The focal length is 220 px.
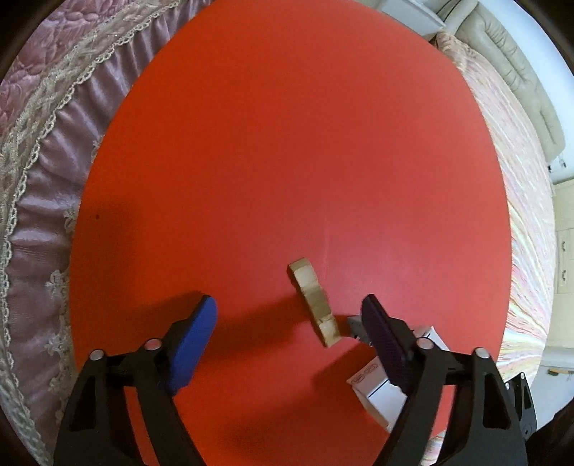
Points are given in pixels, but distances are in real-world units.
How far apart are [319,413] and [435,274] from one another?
149mm

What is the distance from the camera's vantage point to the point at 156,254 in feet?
0.367

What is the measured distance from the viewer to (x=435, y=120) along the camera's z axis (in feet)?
0.638

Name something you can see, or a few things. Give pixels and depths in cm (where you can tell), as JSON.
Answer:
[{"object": "red table", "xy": [287, 143], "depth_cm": 14.0}, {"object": "box", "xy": [380, 390], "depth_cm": 10.0}, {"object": "scrap", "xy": [355, 325], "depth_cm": 12.9}, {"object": "pink quilted bed", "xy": [42, 108]}, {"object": "striped bed", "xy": [527, 215]}, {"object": "tan cardboard strip", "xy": [315, 302], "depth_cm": 12.9}]

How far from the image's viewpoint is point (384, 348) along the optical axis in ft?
0.263

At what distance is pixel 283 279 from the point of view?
0.425ft

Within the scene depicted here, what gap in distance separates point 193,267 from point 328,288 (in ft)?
0.272

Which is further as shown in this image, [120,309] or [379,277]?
[379,277]

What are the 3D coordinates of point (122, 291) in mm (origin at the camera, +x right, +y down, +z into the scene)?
(-101, 29, 103)

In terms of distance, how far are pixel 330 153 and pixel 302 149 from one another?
0.069 ft

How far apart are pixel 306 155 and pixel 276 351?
5.07 inches

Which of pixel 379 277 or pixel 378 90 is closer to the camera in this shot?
pixel 379 277

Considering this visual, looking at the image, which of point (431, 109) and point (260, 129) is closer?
point (260, 129)

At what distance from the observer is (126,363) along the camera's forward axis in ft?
0.185

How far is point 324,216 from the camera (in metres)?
0.140

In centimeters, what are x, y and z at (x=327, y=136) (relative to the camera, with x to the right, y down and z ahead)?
(2.8, -7.9, 14.8)

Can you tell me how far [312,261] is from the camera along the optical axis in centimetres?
13.5

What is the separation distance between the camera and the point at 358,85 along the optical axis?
0.546ft
